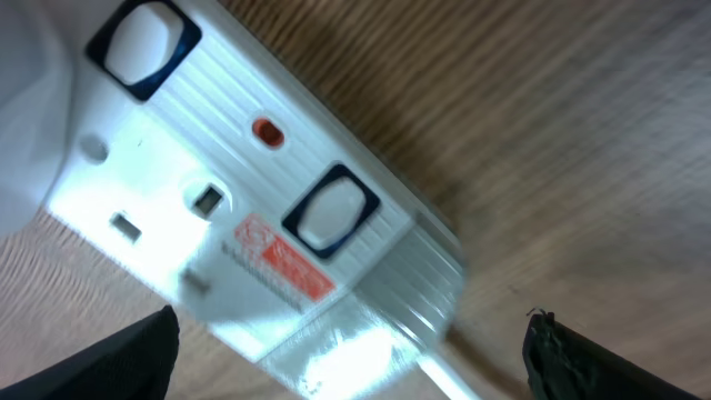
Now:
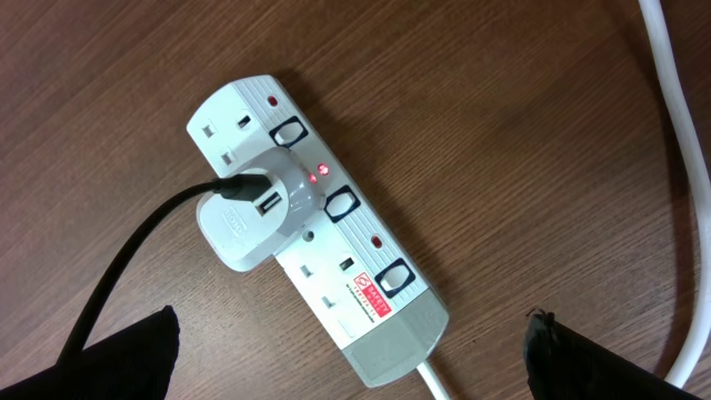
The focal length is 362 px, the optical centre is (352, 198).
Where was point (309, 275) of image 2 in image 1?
[136, 235]
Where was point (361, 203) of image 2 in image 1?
[205, 34]
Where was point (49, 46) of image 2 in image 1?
out of view
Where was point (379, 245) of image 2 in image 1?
[276, 139]
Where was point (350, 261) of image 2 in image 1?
[214, 193]
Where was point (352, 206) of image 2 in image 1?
[179, 44]
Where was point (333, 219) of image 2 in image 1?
[137, 92]
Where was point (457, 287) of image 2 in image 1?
[477, 197]
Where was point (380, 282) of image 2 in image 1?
[297, 231]
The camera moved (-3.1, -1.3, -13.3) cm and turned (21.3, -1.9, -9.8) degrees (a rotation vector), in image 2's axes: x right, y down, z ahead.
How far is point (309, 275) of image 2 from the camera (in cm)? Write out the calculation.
In image 1: (136, 235)
Lens distortion: small
With the camera's turn undone = (136, 235) rotated by (-21.3, 1.9, 9.8) degrees = (117, 339)
Parallax in x = 117 - 309 = -192 px
Pixels from centre = 117 - 352 = -235 px
Depth = (focal length * move right - pixels from centre * move ahead) / parallax = (362 * (-3.1) - (-235) * (-13.3)) / (-192) = (-1122.2 - 3125.5) / (-192) = -4247.7 / (-192) = 22.1 cm
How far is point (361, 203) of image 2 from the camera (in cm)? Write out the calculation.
In image 1: (205, 34)
Lens distortion: small
With the camera's turn undone = (205, 34) rotated by (-21.3, 1.9, 9.8) degrees = (248, 160)
Parallax in x = 248 - 361 = -113 px
Pixels from centre = 248 - 352 = -104 px
Depth = (focal length * move right - pixels from centre * move ahead) / parallax = (362 * (-3.1) - (-104) * (-13.3)) / (-113) = (-1122.2 - 1383.2) / (-113) = -2505.4 / (-113) = 22.2 cm
